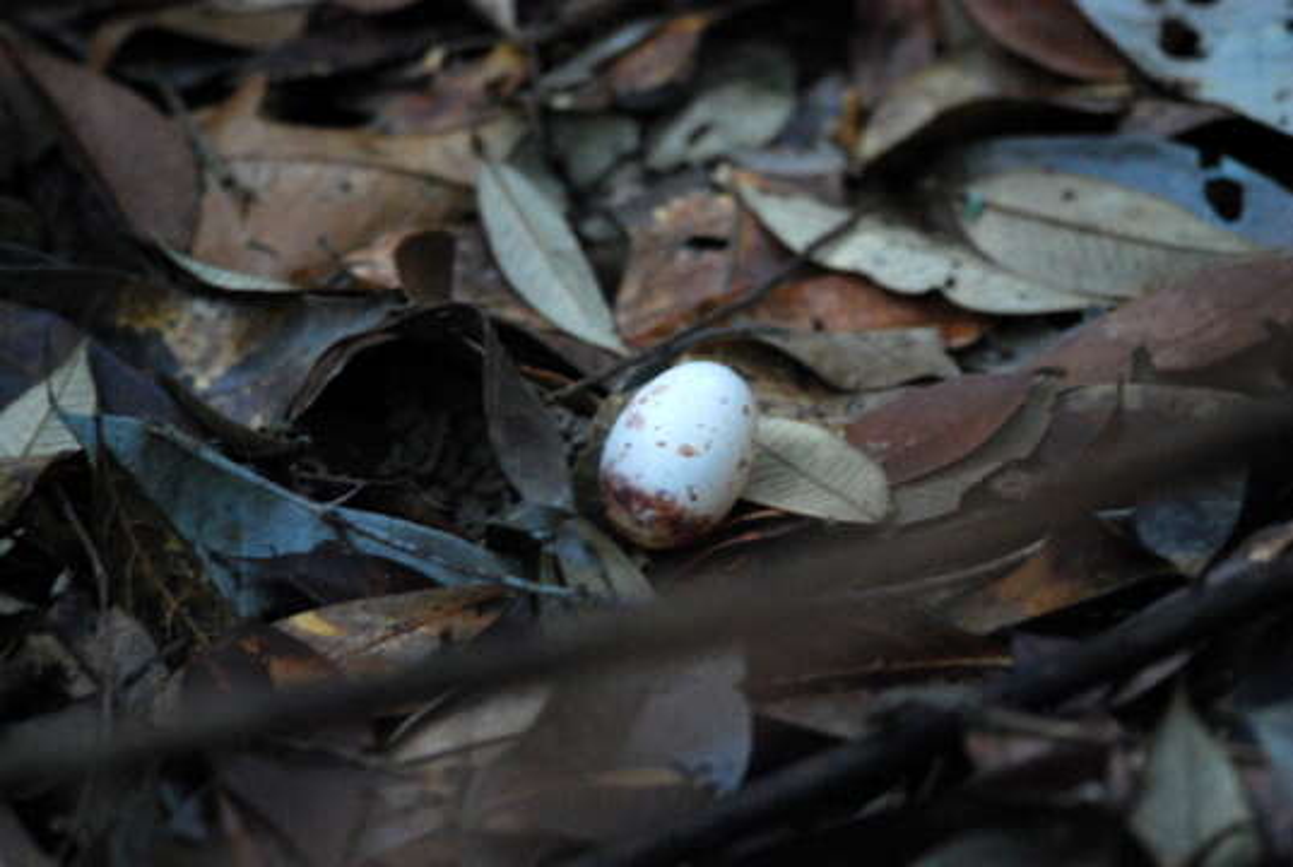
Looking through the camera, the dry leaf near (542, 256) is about 324 mm away.
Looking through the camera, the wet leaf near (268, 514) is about 271 mm away.
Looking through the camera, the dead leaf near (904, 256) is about 323 mm away.
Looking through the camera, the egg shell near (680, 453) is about 270 mm away.
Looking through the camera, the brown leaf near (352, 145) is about 345 mm away.
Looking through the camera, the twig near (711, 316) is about 316 mm away.
